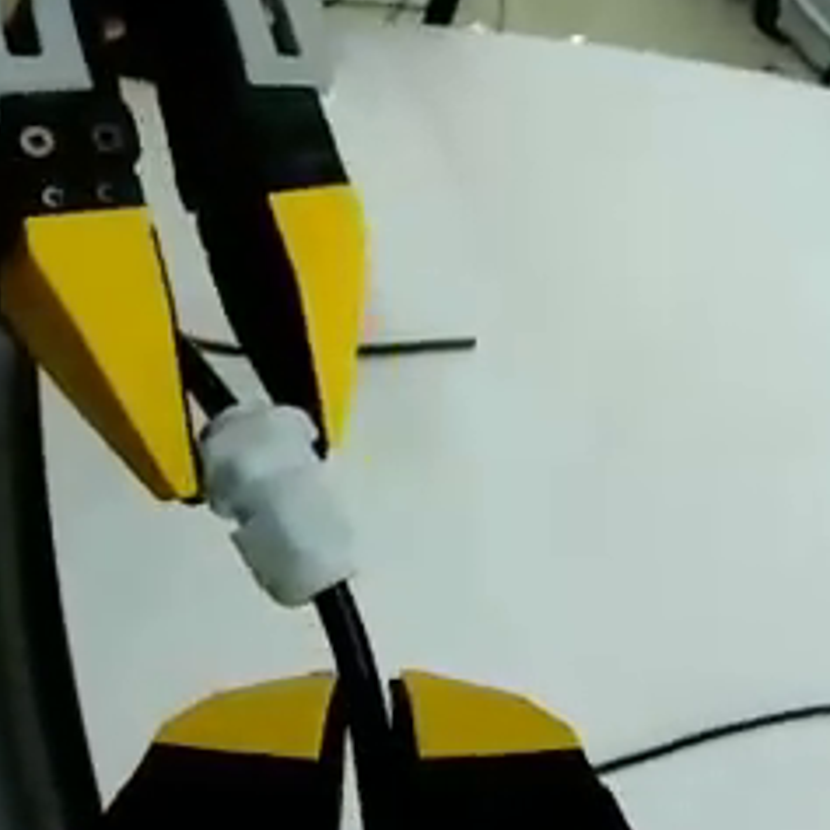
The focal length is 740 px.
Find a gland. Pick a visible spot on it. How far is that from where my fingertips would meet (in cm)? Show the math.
Where the fingertips would meet: at (362, 654), depth ≈ 12.5 cm
Gland: at (264, 471), depth ≈ 11.8 cm
Forward = object depth - fingertip depth = 11.8 - 12.5 = -0.7 cm
Right of the fingertips ≈ -1.6 cm
Down from the fingertips ≈ -3.7 cm
Straight-line distance = √(forward² + right² + down²) = √((-0.7)² + (-1.6)² + (-3.7)²) = 4.1 cm
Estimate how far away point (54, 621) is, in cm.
32.5
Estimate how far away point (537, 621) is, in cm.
33.7
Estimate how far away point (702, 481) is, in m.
0.409
